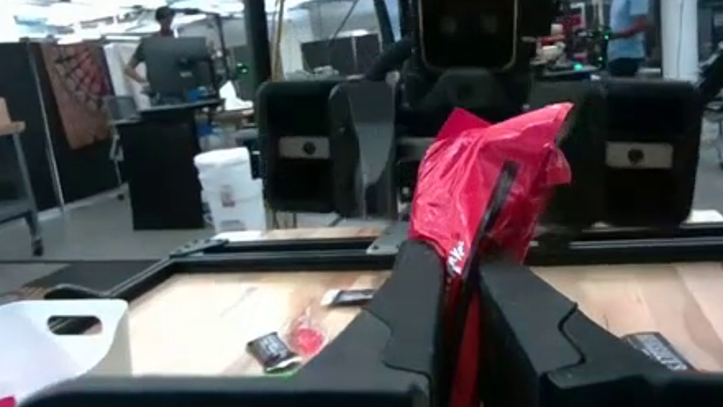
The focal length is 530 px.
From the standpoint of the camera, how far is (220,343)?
1.754 ft

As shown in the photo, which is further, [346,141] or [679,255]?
[679,255]

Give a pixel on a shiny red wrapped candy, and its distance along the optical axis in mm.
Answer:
(484, 201), 101 mm

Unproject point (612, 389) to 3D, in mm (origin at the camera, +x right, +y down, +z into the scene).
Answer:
(21, 15, 43)

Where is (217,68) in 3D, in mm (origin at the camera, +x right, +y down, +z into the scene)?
(-1268, -1201, 4736)

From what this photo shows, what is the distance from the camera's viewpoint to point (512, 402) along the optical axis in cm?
6.8

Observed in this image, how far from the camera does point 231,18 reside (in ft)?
15.493

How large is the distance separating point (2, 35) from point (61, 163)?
120.6cm

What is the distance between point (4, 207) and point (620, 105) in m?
4.856

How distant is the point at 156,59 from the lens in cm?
437.3

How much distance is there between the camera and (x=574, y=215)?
0.205 m

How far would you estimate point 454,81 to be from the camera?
0.233 meters

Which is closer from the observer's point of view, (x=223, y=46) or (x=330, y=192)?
(x=330, y=192)

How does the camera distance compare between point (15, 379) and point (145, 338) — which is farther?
point (145, 338)

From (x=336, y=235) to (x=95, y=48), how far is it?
17.265 ft

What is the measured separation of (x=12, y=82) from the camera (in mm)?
4509

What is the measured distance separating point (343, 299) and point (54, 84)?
520.7cm

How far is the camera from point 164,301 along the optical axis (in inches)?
26.28
